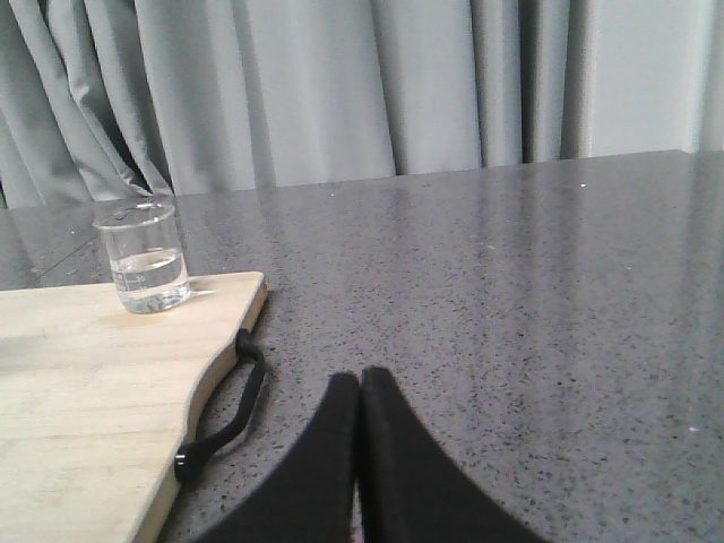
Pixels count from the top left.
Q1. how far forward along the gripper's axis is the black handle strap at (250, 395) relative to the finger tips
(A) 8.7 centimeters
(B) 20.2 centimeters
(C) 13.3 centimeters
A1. C

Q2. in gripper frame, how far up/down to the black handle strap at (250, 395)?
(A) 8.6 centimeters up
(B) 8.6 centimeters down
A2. B

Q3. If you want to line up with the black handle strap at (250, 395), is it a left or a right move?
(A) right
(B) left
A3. B

